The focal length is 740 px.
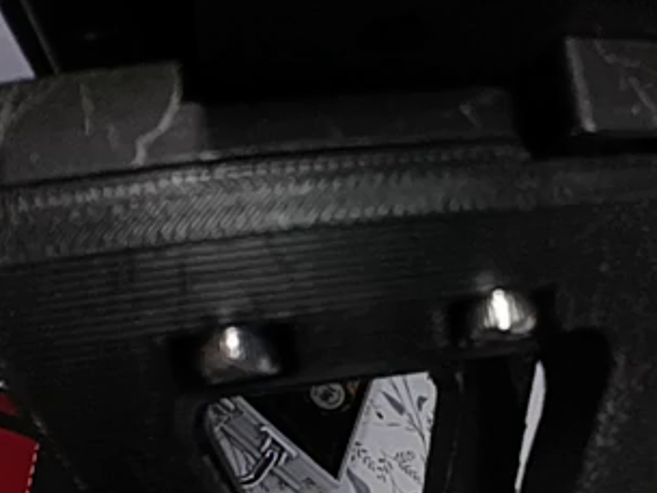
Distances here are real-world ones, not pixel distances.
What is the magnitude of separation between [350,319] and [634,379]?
0.025 meters

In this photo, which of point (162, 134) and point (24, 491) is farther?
point (24, 491)

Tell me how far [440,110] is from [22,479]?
37.3 centimetres

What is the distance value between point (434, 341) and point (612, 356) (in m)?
0.015

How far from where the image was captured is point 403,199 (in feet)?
0.175

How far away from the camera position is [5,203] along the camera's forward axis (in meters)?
0.050

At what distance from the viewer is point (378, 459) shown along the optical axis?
59.1 centimetres

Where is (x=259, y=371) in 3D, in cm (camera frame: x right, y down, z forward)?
(-0.5, 0.9, 5.5)

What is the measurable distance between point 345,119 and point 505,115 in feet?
0.041

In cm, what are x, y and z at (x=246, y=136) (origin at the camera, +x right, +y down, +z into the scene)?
(-0.6, -0.8, 5.3)

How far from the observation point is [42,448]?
37.7 cm

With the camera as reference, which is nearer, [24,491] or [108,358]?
[108,358]

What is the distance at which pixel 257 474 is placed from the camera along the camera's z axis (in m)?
0.480

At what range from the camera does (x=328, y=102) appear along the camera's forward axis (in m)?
0.054

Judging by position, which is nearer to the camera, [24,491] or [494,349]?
[494,349]

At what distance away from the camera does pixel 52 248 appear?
0.050m

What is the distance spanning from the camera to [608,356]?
0.058 m

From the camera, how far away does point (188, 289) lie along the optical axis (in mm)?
52

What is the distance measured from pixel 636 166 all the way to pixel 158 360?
4.0 centimetres

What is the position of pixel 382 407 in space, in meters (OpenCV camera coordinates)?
(0.047, 0.143, 0.637)
